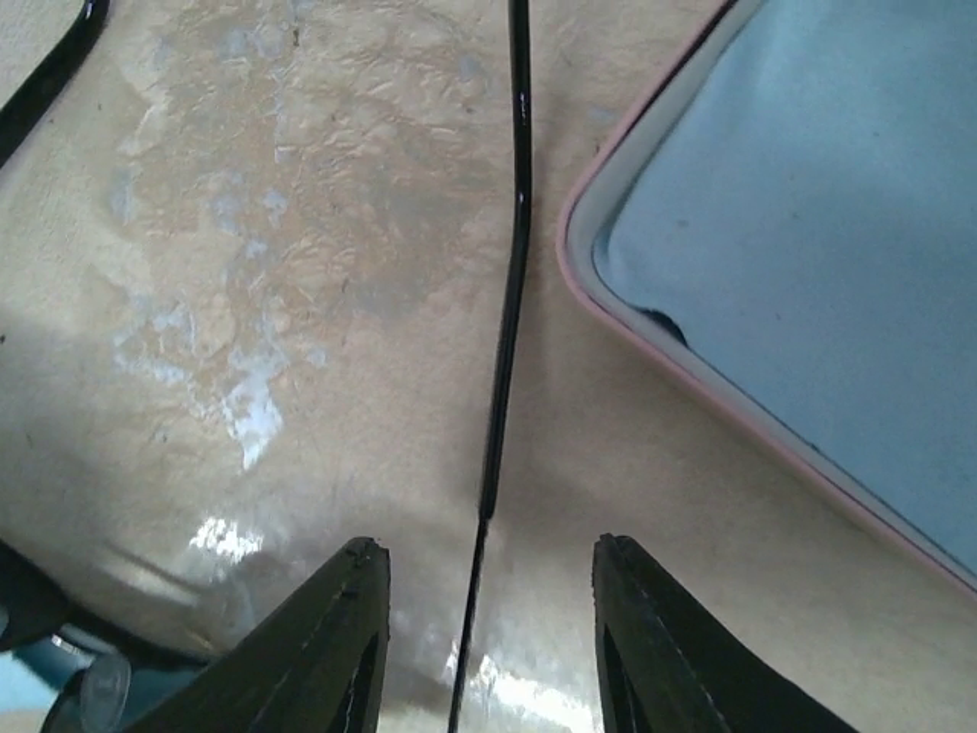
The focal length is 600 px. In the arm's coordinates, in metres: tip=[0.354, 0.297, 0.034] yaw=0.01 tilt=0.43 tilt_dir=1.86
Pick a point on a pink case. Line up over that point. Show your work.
Pink case: at (669, 92)
Spot straight below the gripper: (508, 528)
Offset right in the image ~ 0.029 m
Offset up in the image ~ 0.080 m
Image right, in the arm's axes = (cos(yaw), sin(yaw)) = (cos(0.01), sin(0.01)) = (1.000, 0.010)
Image up, in the arm's axes = (-sin(yaw), cos(yaw)) = (-0.010, 1.000)
Move = offset right * image right + offset up * image up = 0.029 * (1.000, 0.010) + 0.080 * (-0.010, 1.000) = (0.028, 0.080) m
New position = tip + move = (0.354, 0.297) + (0.028, 0.080) = (0.382, 0.377) m
Length of the move = sqrt(0.028**2 + 0.080**2) = 0.085 m
Lined up before moving (within 0.02 m)? 0.085 >= 0.02, so no
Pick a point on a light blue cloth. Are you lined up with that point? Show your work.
Light blue cloth: at (799, 222)
Spot straight below the gripper: (508, 528)
Offset right in the image ~ 0.051 m
Offset up in the image ~ 0.057 m
Image right, in the arm's axes = (cos(yaw), sin(yaw)) = (cos(0.01), sin(0.01)) = (1.000, 0.010)
Image up, in the arm's axes = (-sin(yaw), cos(yaw)) = (-0.010, 1.000)
Move = offset right * image right + offset up * image up = 0.051 * (1.000, 0.010) + 0.057 * (-0.010, 1.000) = (0.050, 0.058) m
New position = tip + move = (0.354, 0.297) + (0.050, 0.058) = (0.404, 0.355) m
Length of the move = sqrt(0.050**2 + 0.058**2) = 0.077 m
Lined up (within 0.02 m)? 0.077 >= 0.02, so no
